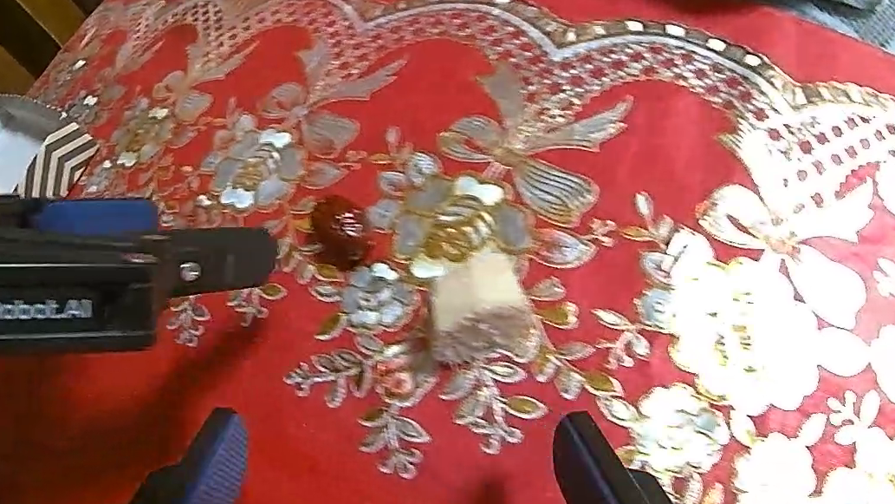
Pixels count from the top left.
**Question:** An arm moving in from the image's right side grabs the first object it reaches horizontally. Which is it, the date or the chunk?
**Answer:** the chunk

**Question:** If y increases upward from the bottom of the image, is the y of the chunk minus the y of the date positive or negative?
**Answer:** negative

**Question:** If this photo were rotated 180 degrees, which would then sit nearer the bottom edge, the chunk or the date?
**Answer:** the date

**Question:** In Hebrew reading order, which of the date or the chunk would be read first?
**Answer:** the chunk

